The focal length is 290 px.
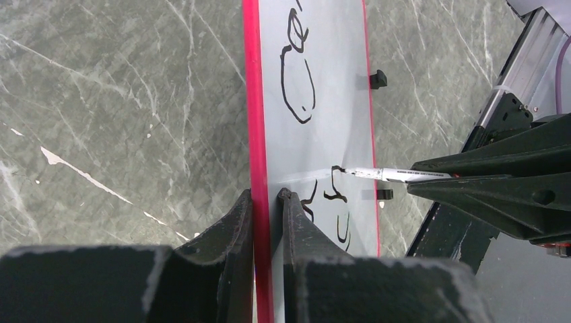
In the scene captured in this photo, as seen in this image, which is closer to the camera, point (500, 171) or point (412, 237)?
point (500, 171)

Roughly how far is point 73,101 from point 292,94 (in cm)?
25.9

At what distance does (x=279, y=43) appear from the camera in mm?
150

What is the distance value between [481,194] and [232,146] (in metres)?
0.248

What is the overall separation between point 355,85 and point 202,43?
0.599 ft

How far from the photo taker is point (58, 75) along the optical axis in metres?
0.290

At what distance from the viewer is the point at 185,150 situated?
0.324 meters

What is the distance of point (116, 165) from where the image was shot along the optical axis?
0.994 ft

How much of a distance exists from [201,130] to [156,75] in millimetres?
77

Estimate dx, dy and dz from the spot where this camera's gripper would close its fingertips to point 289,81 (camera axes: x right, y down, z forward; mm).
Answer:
(9, -61, 8)

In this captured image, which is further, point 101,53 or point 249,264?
point 101,53

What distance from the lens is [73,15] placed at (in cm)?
29.7

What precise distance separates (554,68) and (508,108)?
154mm

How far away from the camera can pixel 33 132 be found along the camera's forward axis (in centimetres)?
28.2

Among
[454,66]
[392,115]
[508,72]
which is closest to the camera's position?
[392,115]

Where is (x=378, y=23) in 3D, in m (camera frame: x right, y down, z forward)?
(0.133, -0.200, 0.412)

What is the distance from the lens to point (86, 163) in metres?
0.295

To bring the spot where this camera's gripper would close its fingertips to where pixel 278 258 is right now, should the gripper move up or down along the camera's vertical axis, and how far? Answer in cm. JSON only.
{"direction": "down", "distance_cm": 2.5}

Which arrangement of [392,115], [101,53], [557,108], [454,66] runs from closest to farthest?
[101,53]
[392,115]
[454,66]
[557,108]

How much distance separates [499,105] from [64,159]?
60.3 cm

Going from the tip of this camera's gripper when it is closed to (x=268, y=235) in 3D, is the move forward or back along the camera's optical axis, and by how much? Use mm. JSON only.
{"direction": "back", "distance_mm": 24}

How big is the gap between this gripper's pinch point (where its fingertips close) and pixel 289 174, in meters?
0.014

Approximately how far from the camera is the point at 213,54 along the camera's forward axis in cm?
33.9

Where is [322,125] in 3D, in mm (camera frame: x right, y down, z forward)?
(26, -26, 201)

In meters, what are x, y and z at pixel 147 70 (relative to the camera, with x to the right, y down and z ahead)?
(-0.150, -0.102, 0.316)

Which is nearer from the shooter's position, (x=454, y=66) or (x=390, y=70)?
(x=390, y=70)

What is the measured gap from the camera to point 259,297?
12.0 centimetres
